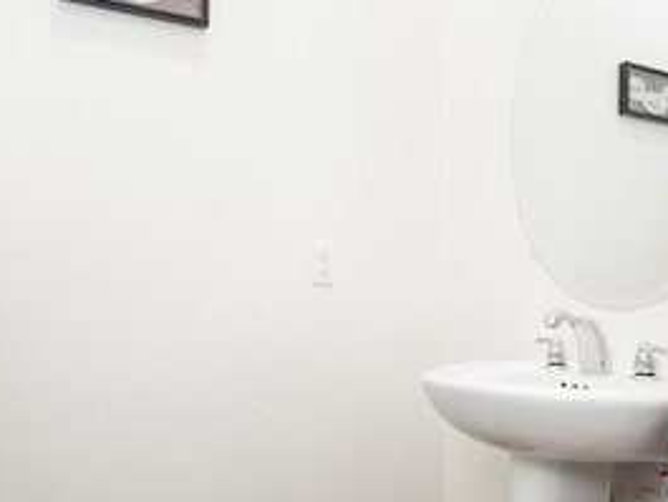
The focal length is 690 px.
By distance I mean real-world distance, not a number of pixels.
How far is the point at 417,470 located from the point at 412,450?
0.19ft

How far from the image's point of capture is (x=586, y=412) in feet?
3.63

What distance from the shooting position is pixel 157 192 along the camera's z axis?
1.54 m

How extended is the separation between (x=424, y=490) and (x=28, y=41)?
1.45 m

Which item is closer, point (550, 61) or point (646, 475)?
point (646, 475)

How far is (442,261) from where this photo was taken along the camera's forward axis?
1.95 m

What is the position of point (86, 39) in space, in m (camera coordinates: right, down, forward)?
(-0.53, -0.45, 1.48)

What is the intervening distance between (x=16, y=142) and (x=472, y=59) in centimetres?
117

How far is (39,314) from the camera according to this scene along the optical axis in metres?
1.37

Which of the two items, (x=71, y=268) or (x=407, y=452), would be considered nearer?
(x=71, y=268)

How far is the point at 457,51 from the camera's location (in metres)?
1.96

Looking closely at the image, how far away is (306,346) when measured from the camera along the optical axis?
1.71 m

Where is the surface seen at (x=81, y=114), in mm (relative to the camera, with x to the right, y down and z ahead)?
(-542, -287, 1458)

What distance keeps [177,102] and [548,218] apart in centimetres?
89

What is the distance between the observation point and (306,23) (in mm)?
1791

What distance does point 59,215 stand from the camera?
141 cm

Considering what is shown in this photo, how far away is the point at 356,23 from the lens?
1873 millimetres

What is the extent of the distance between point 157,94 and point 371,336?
797 millimetres

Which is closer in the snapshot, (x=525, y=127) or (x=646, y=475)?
(x=646, y=475)

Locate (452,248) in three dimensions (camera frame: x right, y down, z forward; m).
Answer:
(0.31, 0.00, 1.93)

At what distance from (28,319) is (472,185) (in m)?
1.16
